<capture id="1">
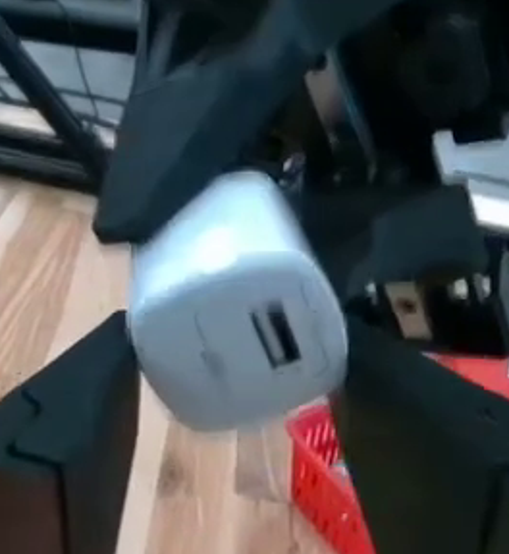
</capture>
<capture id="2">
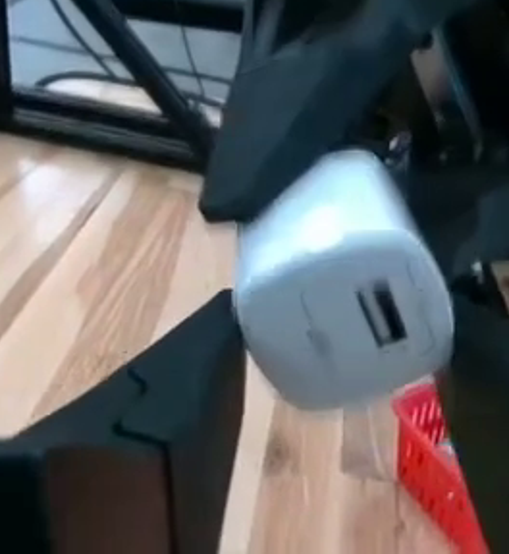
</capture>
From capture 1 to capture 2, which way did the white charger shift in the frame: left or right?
right
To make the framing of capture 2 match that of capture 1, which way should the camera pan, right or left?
right
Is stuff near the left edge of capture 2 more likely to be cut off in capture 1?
yes
